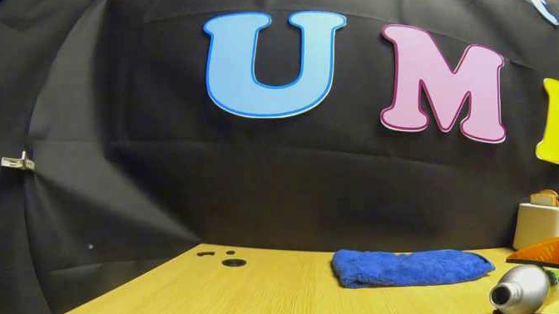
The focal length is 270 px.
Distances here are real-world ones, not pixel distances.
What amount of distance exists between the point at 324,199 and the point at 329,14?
521 millimetres

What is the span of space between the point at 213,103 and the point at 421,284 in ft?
1.986

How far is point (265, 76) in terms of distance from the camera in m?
0.580

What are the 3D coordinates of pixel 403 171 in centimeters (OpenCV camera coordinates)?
(28.3, 3.0, 56.2)

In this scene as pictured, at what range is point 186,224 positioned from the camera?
0.624 metres

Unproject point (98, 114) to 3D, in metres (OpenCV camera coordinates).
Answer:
(-0.488, -0.157, 0.598)

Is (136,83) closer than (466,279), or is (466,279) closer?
(466,279)

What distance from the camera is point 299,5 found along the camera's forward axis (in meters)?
0.582

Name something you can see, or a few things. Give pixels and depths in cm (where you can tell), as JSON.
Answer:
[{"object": "small white box", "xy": [546, 223]}, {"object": "tabletop", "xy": [177, 313], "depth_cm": 26.7}]

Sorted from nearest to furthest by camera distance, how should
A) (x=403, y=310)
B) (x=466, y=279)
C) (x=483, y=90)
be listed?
(x=403, y=310), (x=466, y=279), (x=483, y=90)

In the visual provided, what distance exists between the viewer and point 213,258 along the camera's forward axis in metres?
0.530

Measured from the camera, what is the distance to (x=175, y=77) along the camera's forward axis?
596 millimetres

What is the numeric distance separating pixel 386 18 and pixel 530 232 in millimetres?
757

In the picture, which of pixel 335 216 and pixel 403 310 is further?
pixel 335 216

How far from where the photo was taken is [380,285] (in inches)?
15.33

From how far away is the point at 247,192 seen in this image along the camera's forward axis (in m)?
0.604

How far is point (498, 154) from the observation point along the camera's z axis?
20.66 inches

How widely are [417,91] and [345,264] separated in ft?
1.526
